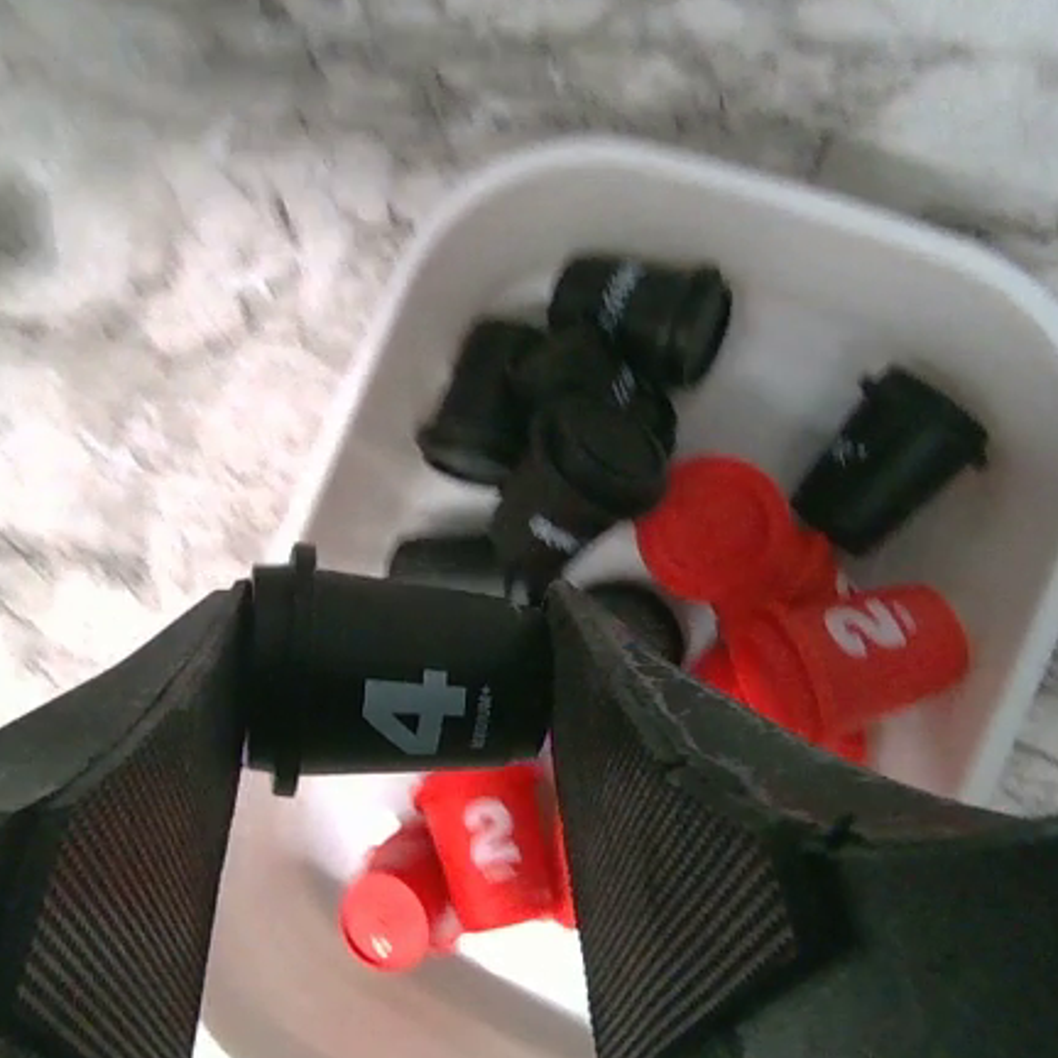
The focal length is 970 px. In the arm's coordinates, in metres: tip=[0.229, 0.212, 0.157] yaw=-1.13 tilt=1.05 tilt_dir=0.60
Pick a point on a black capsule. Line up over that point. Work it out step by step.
Black capsule: at (402, 689)
Going straight down, the gripper lands at: (375, 614)
Offset right in the image ≈ 0.008 m
Offset up in the image ≈ -0.011 m
Image right, in the arm's axes = (cos(yaw), sin(yaw)) = (cos(-1.13), sin(-1.13)) = (0.427, -0.904)
Image up, in the arm's axes = (-sin(yaw), cos(yaw)) = (0.904, 0.427)
Move = offset right · image right + offset up · image up = 0.008 · (0.427, -0.904) + (-0.011) · (0.904, 0.427) = (-0.007, -0.012) m
Goal = tip + move = (0.229, 0.212) + (-0.007, -0.012) = (0.222, 0.200) m
Distance to move = √((-0.007)² + (-0.012)²) = 0.014 m
Lined up before the move (within 0.02 m)? 0.014 < 0.02, so yes
